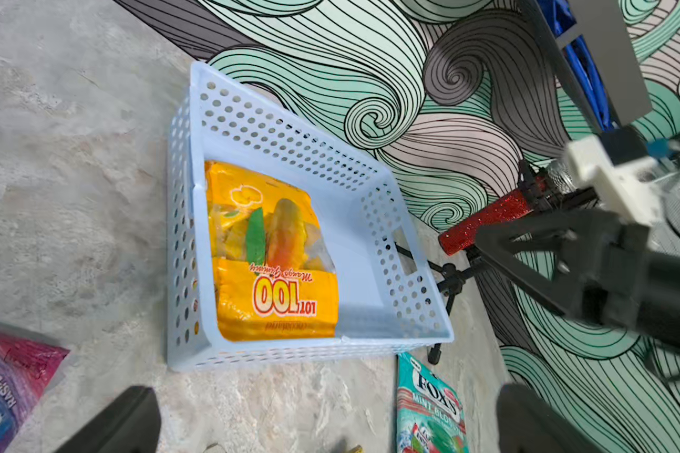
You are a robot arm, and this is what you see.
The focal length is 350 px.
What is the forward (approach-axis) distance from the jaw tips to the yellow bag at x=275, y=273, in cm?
The remaining forward travel before the fingers are even with the yellow bag at x=275, y=273 is 19 cm.
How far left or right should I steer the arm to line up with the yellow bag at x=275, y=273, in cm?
The left/right displacement of the yellow bag at x=275, y=273 relative to the tool tip is 5 cm to the left.
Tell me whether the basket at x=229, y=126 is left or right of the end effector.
Aligning the TCP with the basket at x=229, y=126 requires a shift to the left.
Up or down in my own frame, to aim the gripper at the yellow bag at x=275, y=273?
To aim directly at the yellow bag at x=275, y=273, the end effector must shift, in its own frame, down.
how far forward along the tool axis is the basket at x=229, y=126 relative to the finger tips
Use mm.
The along-axis distance from the fingertips to the basket at x=229, y=126 works out to 336 mm.
